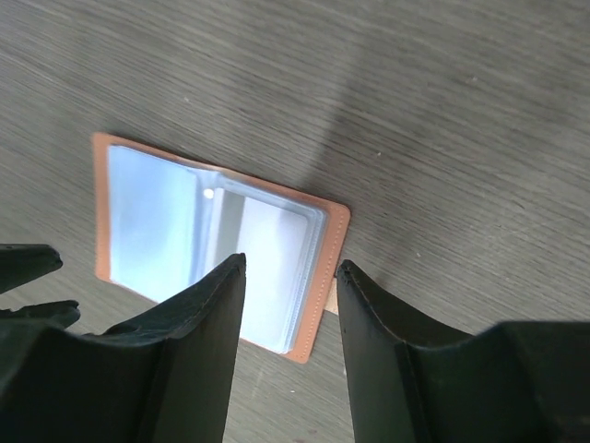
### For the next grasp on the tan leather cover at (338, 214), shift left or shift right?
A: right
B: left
A

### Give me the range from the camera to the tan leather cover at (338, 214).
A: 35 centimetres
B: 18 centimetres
B

